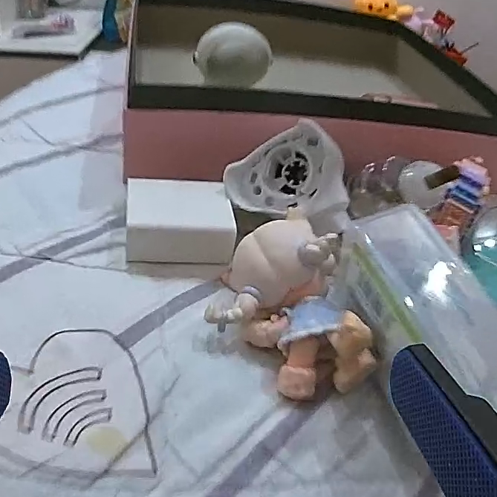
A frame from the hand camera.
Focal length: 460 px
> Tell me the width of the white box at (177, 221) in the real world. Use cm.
Around 5 cm, I'd say.
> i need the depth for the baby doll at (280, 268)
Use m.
The depth is 0.18 m.
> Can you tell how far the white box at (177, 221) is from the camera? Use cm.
20 cm, roughly.
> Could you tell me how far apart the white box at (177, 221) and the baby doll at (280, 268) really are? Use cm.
5 cm
